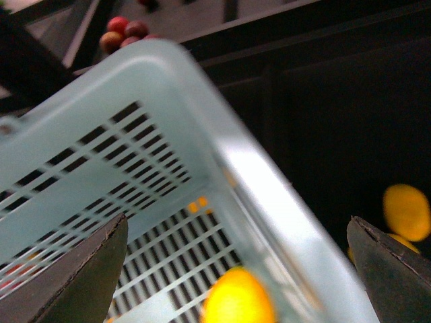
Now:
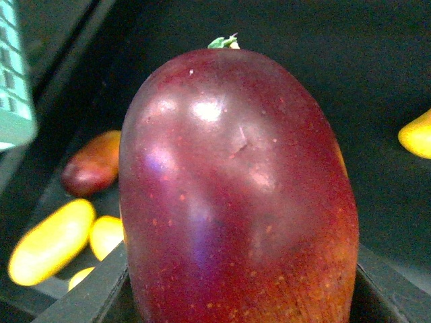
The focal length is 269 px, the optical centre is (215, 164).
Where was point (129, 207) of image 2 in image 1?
moved
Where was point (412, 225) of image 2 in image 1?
out of view
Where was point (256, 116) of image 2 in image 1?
out of view
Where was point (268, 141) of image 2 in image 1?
out of view
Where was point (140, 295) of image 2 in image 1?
on the gripper
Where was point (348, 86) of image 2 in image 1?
out of view
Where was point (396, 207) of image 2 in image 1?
out of view
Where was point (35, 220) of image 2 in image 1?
out of view
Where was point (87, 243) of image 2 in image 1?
out of view
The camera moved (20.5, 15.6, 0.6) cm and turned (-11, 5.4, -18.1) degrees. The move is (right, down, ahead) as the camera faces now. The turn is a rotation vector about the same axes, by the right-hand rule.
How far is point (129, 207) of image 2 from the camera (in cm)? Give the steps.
Same point in image 1: it moved, so can't triangulate
Estimated depth ~ 6.5 cm
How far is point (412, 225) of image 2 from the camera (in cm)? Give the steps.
Same point in image 1: out of view, so can't triangulate
Estimated depth ~ 34.4 cm
